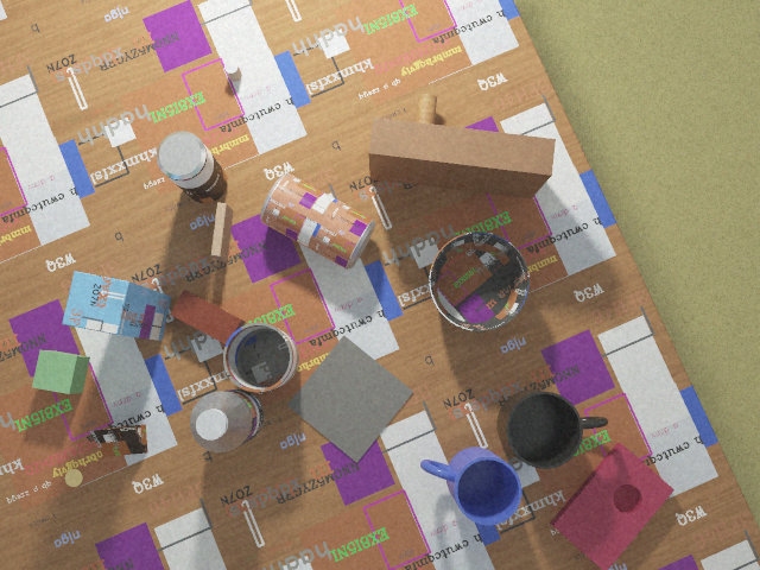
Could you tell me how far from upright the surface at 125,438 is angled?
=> approx. 39 degrees
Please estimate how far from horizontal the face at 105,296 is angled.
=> approx. 0 degrees
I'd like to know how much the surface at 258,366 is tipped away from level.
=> approx. 0 degrees
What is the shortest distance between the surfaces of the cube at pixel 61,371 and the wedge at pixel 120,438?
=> approx. 0.048 m
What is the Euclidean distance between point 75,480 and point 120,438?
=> approx. 0.081 m
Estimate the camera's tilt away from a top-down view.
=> approx. 6 degrees
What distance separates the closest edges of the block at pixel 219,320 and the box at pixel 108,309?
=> approx. 0.010 m
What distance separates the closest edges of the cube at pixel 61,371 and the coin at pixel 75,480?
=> approx. 0.088 m
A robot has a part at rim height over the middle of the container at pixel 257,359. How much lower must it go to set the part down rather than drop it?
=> approx. 0.089 m
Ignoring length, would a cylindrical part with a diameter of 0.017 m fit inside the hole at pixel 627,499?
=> yep
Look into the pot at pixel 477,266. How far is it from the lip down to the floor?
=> approx. 0.056 m
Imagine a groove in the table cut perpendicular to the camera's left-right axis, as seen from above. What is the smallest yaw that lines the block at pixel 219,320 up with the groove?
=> approx. 63 degrees
